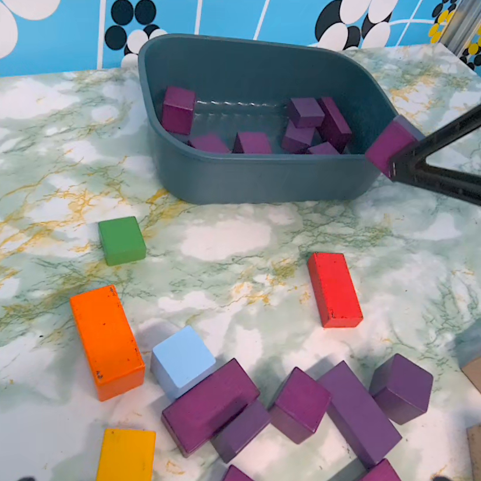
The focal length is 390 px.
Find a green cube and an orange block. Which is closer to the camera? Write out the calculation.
Green cube: at (122, 240), depth ≈ 30.1 cm
Orange block: at (108, 340), depth ≈ 23.9 cm
Depths: 23.9 < 30.1
Closer: orange block
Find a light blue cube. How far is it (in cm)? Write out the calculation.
Location: (182, 360)
Opposite edges: (165, 339), (195, 383)
Span in the image = √((195 − 165)² + (383 − 339)²) = 53 px
True span ≈ 3.2 cm
Distance from the camera = focal length × true span ÷ span in the image = 390 × 3.2 ÷ 53 = 23.5 cm
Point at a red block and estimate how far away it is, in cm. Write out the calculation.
Location: (333, 288)
Opposite edges: (324, 253), (344, 327)
Span in the image = √((344 − 324)² + (327 − 253)²) = 77 px
True span ≈ 6.2 cm
Distance from the camera = focal length × true span ÷ span in the image = 390 × 6.2 ÷ 77 = 31.4 cm
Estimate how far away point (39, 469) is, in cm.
22.1
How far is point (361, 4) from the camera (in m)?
0.572
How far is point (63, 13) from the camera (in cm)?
38.8
